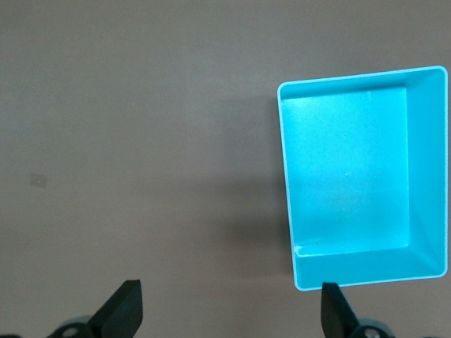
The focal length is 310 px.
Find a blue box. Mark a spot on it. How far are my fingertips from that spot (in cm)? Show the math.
Where the fingertips would meet: pixel (234, 290), depth ≈ 16.4 cm
Blue box: pixel (426, 170), depth ≈ 49.3 cm
Ahead = object depth − fingertip depth = 49.3 − 16.4 = 32.9 cm
Right of the fingertips ≈ 28.9 cm
Down from the fingertips ≈ -7.3 cm
Straight-line distance = √(ahead² + right² + down²) = √(32.9² + 28.9² + (-7.3)²) = 44.4 cm
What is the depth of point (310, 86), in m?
0.459
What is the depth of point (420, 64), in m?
0.517
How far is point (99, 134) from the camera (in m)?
0.542
